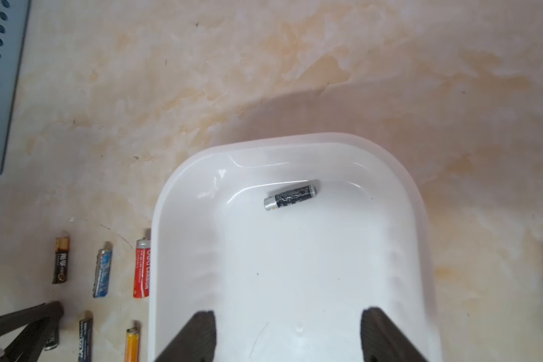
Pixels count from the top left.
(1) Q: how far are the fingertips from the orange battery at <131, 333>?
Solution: ~20.9 centimeters
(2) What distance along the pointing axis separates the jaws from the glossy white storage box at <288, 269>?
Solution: ~9.2 centimeters
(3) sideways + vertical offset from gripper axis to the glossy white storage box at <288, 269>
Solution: 0.2 centimeters to the right / 5.9 centimeters down
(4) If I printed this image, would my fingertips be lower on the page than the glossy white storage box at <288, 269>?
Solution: yes
